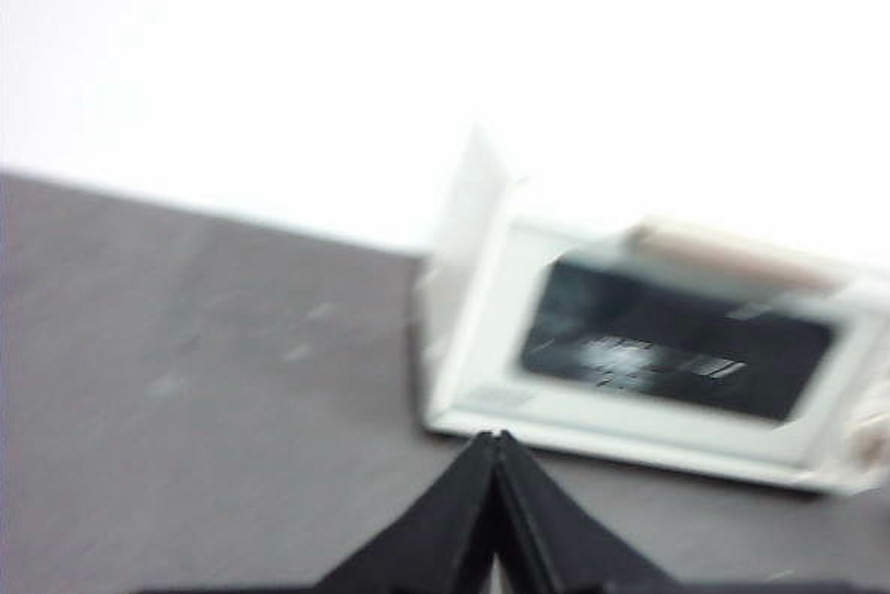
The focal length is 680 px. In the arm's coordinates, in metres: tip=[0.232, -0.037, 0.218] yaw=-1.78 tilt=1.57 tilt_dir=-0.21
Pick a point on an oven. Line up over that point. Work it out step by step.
Oven: pixel (679, 352)
Spot straight below the gripper: below the image
Offset right in the image ≈ 0.150 m
Offset up in the image ≈ 0.316 m
Image right, in the arm's axes = (cos(yaw), sin(yaw)) = (cos(-1.78), sin(-1.78)) = (-0.208, -0.978)
Image up, in the arm's axes = (-sin(yaw), cos(yaw)) = (0.978, -0.208)
Move = offset right · image right + offset up · image up = 0.150 · (-0.208, -0.978) + 0.316 · (0.978, -0.208) = (0.278, -0.212) m
Goal = tip + move = (0.232, -0.037) + (0.278, -0.212) = (0.510, -0.249) m
Distance to move = √(0.278² + (-0.212)²) = 0.350 m
Lined up to begin with (within 0.02 m)? 0.350 ≥ 0.02, so no
